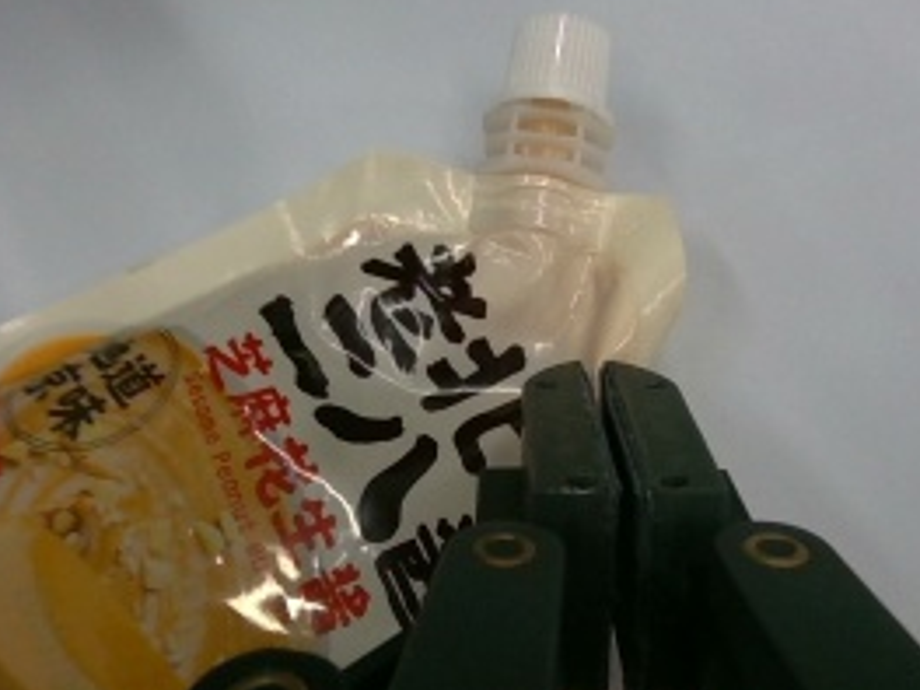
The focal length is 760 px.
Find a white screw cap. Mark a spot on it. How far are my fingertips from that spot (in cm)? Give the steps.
Where the fingertips would meet: pixel (586, 421), depth ≈ 11.2 cm
White screw cap: pixel (561, 43), depth ≈ 12.5 cm
Ahead = object depth - fingertip depth = 12.5 - 11.2 = 1.3 cm
Right of the fingertips ≈ -0.3 cm
Down from the fingertips ≈ -6.1 cm
Straight-line distance = √(ahead² + right² + down²) = √(1.3² + (-0.3)² + (-6.1)²) = 6.2 cm
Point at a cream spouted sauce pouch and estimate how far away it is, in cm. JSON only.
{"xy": [145, 492], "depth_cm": 10.2}
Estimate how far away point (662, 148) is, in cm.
14.5
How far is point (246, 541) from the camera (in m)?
0.102
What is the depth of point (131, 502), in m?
0.101
